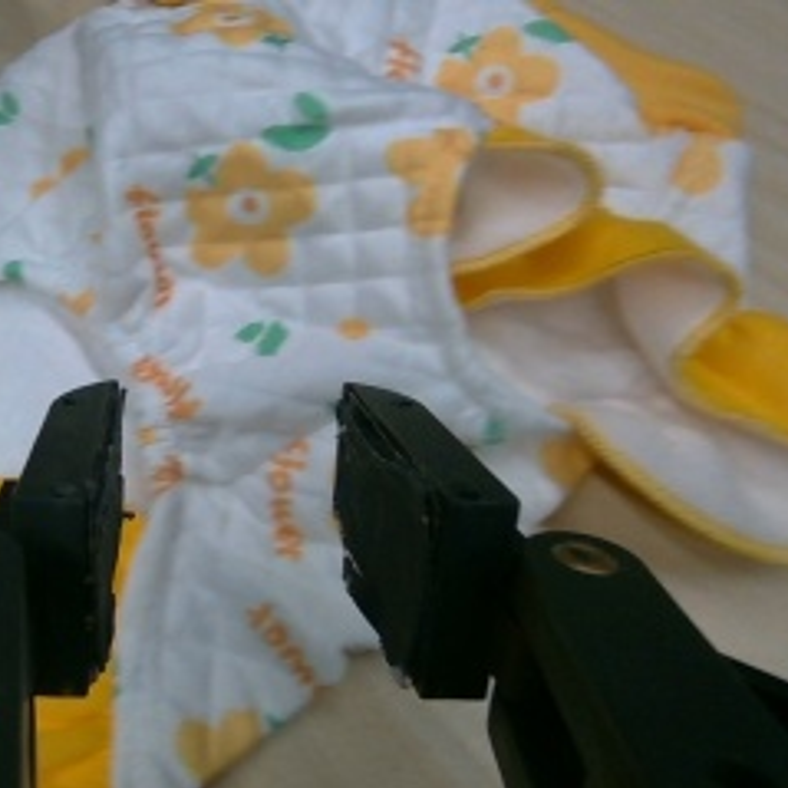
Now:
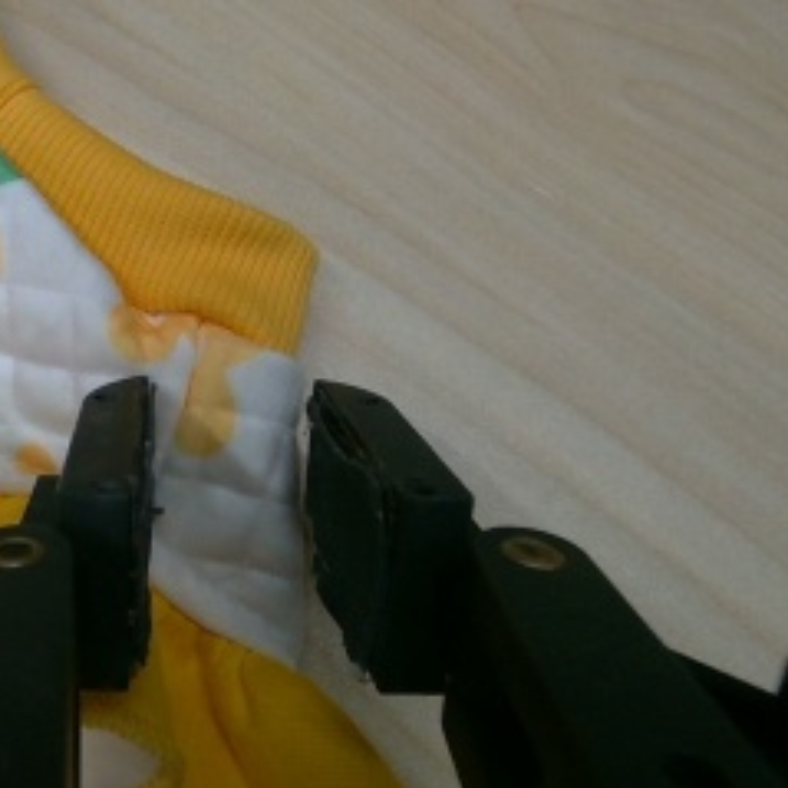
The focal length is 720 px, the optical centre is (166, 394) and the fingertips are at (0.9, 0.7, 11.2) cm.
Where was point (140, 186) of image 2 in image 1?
[645, 59]
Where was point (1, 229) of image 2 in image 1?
[562, 66]
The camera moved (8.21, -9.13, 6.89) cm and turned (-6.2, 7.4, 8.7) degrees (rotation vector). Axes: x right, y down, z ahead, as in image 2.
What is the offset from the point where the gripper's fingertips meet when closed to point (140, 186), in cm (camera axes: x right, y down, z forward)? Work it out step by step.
Match in image 1: (645, 59)
Lens distortion: small
Without the rotation = (645, 59) rotated by (6.2, -7.4, -8.7) degrees = (486, -76)
Parallax in x = 486 − 140 = 346 px
Pixels from centre = 486 − 166 = 320 px
Depth = (focal length × move right − pixels from centre × move ahead) / parallax = (720 × 8.21 − 320 × 6.89) / 346 = (5911.2 − 2204.8) / 346 = 3706.4 / 346 = 10.7 cm
Right of the camera = (x − centre x) × depth / focal length = (140 − 166) × 10.7 / 720 = -0.4 cm
Down from the camera = (y − centre y) × depth / focal length = (186 − 394) × 10.7 / 720 = -3.1 cm
Offset = (right, down, depth) − fingertips = (-0.4, -3.1, 10.7) − (0.9, 0.7, 11.2) = (-1.3, -3.8, -0.5) cm
Would the fingertips close on that exact spot? no
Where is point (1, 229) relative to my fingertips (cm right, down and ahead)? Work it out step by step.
Match in image 1: (562, 66)
Lens distortion: small
Without the rotation = (562, 66) rotated by (6.2, -7.4, -8.7) degrees = (409, -62)
Parallax in x = 409 − 1 = 408 px
Pixels from centre = 409 − 166 = 243 px
Depth = (focal length × move right − pixels from centre × move ahead) / parallax = (720 × 8.21 − 243 × 6.89) / 408 = (5911.2 − 1674.27) / 408 = 4236.93 / 408 = 10.4 cm
Right of the camera = (x − centre x) × depth / focal length = (1 − 166) × 10.4 / 720 = -2.4 cm
Down from the camera = (y − centre y) × depth / focal length = (229 − 394) × 10.4 / 720 = -2.4 cm
Offset = (right, down, depth) − fingertips = (-2.4, -2.4, 10.4) − (0.9, 0.7, 11.2) = (-3.3, -3.1, -0.8) cm
Would the fingertips close on that exact spot? no
